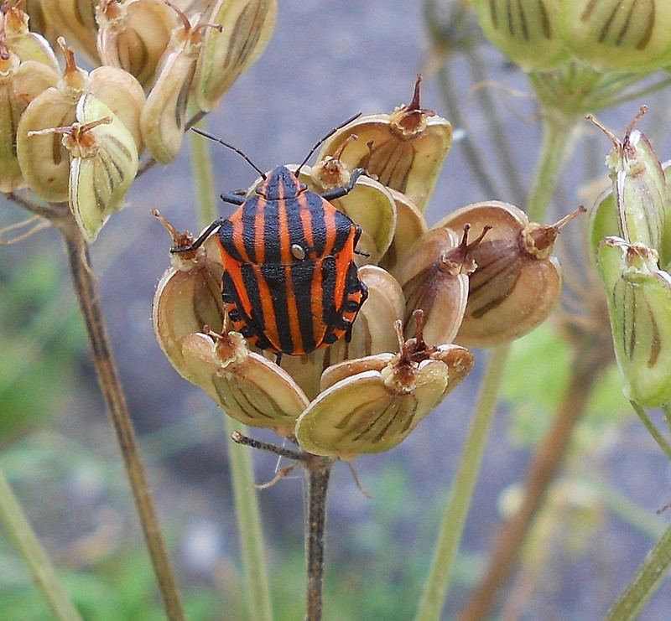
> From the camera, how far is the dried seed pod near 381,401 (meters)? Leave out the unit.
0.074
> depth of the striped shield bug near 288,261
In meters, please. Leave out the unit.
0.079
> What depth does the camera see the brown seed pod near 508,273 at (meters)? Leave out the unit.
0.080
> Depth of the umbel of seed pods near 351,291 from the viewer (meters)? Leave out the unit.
0.078
